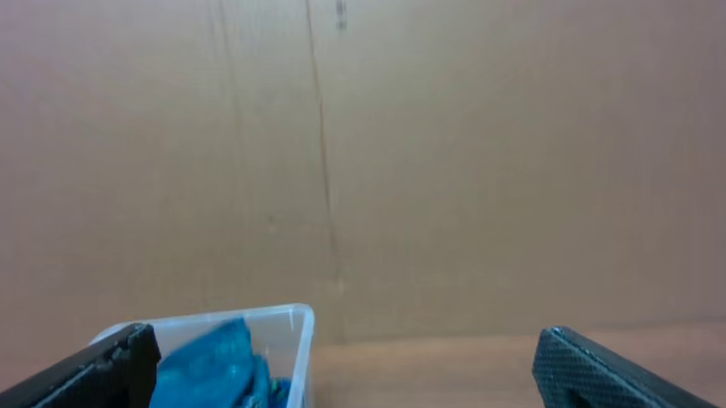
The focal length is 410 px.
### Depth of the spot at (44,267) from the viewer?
0.699 m

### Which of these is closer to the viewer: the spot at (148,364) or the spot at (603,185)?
the spot at (148,364)

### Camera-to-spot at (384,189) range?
0.637 m

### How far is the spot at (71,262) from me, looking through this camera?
0.693 m

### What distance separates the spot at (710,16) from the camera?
0.557 m

